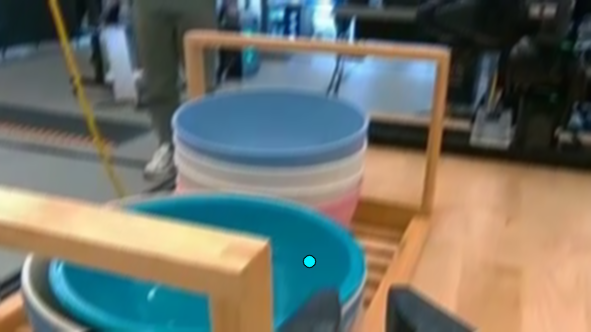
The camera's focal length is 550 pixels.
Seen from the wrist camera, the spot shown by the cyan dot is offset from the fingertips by 1.5 cm left.
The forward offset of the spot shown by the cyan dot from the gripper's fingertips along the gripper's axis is 18.5 cm.
